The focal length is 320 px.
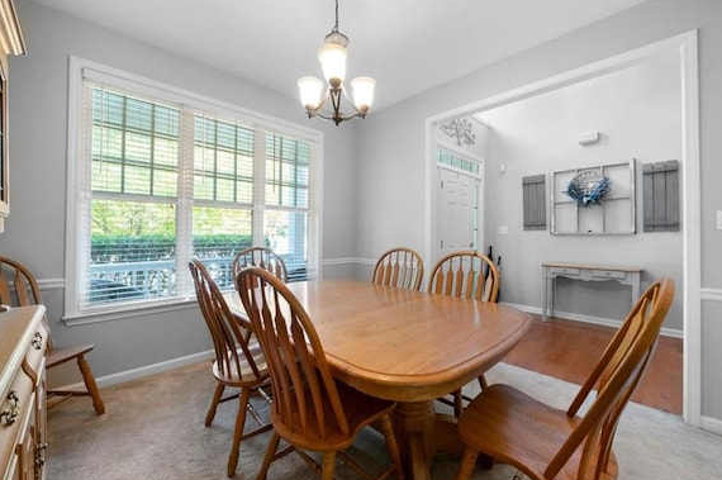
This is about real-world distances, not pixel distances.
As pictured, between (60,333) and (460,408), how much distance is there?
2590 mm

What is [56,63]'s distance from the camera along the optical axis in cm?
211

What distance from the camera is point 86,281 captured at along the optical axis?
89.2 inches

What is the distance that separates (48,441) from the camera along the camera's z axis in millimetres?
1696

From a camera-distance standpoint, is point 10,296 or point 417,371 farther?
point 10,296

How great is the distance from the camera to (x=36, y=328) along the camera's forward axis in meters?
1.13

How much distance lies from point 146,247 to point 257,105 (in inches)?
64.3

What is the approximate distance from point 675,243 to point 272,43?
4.50 m

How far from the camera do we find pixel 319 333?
4.00 ft

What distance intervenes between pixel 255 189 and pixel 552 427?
2873 mm

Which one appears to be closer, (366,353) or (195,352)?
(366,353)

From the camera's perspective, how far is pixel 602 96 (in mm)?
3865

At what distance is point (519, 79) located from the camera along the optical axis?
2.53 m

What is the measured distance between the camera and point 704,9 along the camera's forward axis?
1.78m

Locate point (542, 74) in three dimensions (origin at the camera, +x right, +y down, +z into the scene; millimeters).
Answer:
(1405, -1283, 2412)

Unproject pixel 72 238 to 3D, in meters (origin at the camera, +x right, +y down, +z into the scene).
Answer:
(-1.94, -0.01, 2.17)

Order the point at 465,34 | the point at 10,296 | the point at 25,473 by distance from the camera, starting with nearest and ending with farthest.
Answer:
1. the point at 25,473
2. the point at 10,296
3. the point at 465,34

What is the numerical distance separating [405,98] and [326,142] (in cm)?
101

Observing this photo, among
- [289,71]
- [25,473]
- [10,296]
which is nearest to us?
[25,473]

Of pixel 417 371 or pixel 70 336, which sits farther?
pixel 70 336

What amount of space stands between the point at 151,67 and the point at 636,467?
3.96 metres

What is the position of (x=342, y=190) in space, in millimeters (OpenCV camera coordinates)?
(-220, -604, 3861)

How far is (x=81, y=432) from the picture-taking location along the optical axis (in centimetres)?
176
